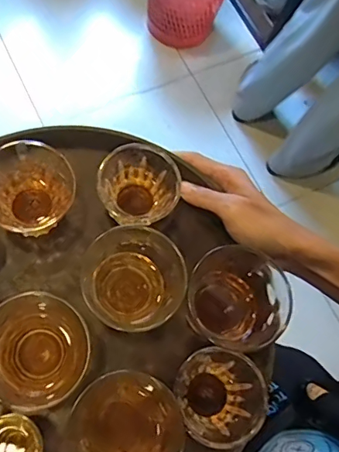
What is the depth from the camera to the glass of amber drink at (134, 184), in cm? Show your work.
Edges: (96, 182), (181, 182)
True span parallel to the image plane ≈ 7.4 cm
Span in the image = 181 − 96 = 85 px
Focal length ≈ 470 px
Distance from the camera = focal length × true span ÷ span in the image = 470 × 7.4 ÷ 85 = 40.9 cm
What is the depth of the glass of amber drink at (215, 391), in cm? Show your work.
Edges: (219, 347), (219, 450)
True span parallel to the image plane ≈ 8.1 cm
Span in the image = 450 − 347 = 103 px
Distance from the camera = focal length × true span ÷ span in the image = 470 × 8.1 ÷ 103 = 37.0 cm
